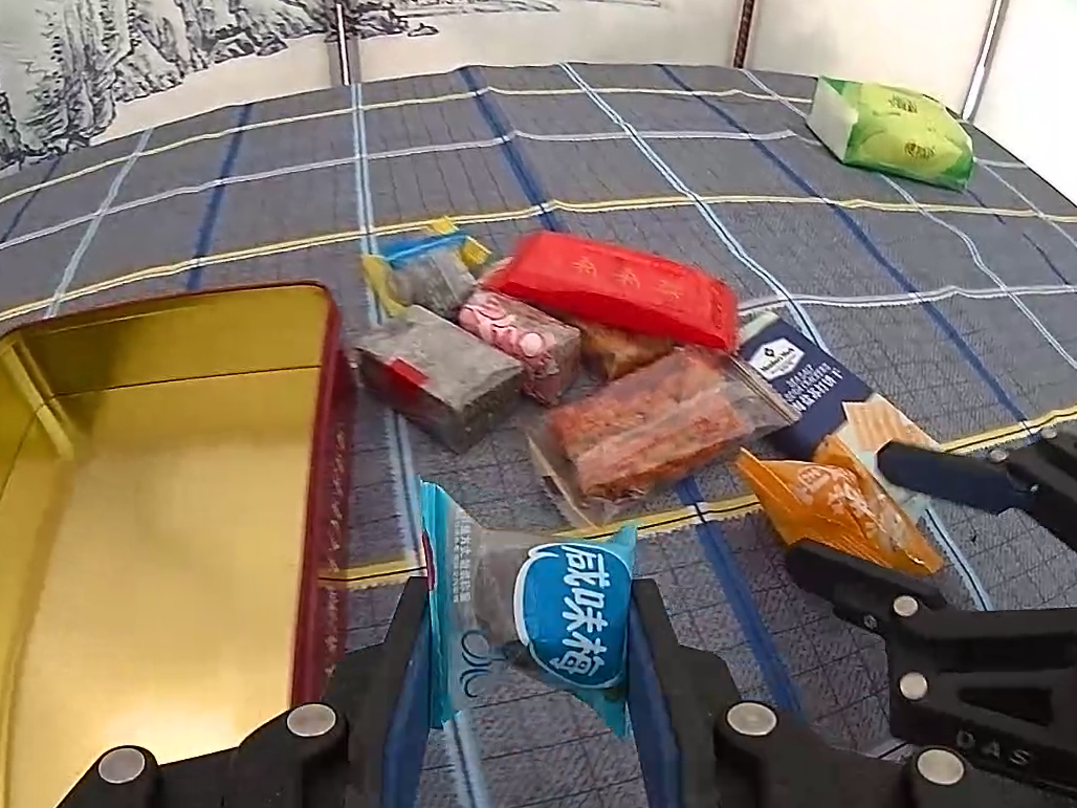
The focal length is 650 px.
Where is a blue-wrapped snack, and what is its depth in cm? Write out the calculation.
Position in the image: (534, 603)
Edge pixels: (430, 605), (627, 613)
Span in the image = sqrt((627 - 430)**2 + (613 - 605)**2) = 197 px
Real span ~ 3.4 cm
Depth = focal length * real span / span in the image = 650 * 3.4 / 197 = 11.2 cm
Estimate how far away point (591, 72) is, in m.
0.562
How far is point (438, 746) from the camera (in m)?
0.178
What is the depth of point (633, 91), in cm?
52.9
